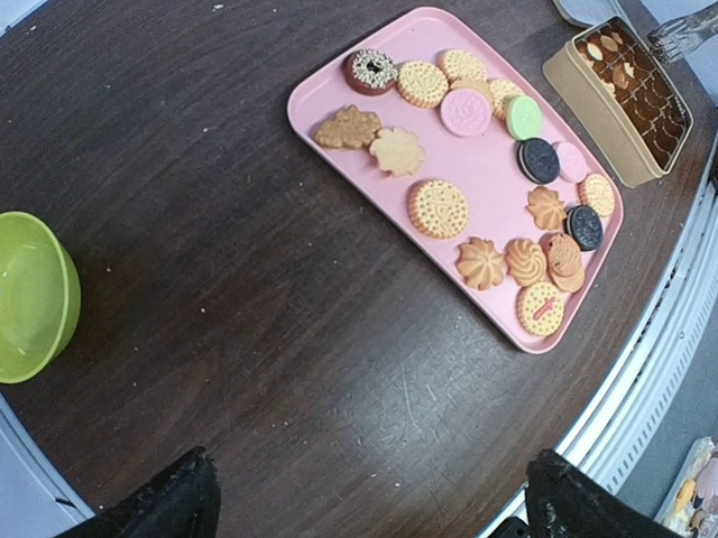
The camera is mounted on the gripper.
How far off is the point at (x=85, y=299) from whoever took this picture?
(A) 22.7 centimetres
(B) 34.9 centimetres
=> (A) 22.7 centimetres
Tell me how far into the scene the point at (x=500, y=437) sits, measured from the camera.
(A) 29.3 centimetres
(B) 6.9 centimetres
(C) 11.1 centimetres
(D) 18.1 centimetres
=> (A) 29.3 centimetres
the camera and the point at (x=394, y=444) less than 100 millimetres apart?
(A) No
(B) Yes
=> (A) No
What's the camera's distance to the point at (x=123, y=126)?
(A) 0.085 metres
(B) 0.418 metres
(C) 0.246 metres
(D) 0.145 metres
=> (C) 0.246 metres
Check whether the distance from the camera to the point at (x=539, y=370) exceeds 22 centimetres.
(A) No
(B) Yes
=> (B) Yes
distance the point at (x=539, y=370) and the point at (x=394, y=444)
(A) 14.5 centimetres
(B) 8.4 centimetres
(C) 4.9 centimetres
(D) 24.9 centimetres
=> (A) 14.5 centimetres
